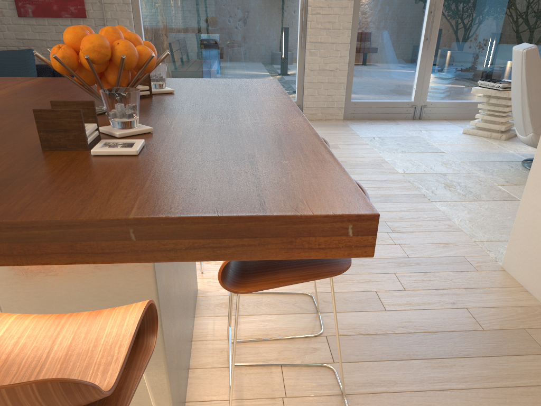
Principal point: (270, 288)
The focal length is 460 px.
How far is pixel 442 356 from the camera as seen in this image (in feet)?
6.08

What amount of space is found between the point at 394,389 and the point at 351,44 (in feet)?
17.1

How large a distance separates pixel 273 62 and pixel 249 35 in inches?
16.5

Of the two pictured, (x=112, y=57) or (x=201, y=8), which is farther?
(x=201, y=8)

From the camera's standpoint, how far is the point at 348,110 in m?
6.01

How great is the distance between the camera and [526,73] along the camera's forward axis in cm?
372

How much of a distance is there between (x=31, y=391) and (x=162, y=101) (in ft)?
3.95

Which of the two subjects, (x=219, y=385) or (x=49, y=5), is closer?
(x=219, y=385)

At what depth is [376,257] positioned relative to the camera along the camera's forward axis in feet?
8.54

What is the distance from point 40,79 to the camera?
1992 mm

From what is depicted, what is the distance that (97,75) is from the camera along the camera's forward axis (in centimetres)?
120

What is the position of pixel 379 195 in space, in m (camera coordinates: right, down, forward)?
(0.83, -0.71, 3.50)

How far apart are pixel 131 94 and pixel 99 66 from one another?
25 cm

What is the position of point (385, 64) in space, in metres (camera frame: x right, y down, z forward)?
(1.45, -2.84, 5.82)

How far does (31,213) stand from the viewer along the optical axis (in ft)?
2.18

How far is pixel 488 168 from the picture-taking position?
4178mm

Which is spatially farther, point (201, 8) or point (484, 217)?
point (201, 8)

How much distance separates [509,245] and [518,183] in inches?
66.6

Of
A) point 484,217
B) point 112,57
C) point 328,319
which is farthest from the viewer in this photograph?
point 484,217

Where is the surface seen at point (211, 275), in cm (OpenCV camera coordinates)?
(-31, -7, 240)

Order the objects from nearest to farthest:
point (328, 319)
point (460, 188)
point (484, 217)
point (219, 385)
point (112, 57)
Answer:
1. point (112, 57)
2. point (219, 385)
3. point (328, 319)
4. point (484, 217)
5. point (460, 188)

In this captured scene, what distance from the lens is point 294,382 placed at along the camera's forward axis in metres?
1.71

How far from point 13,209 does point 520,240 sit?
7.74 feet
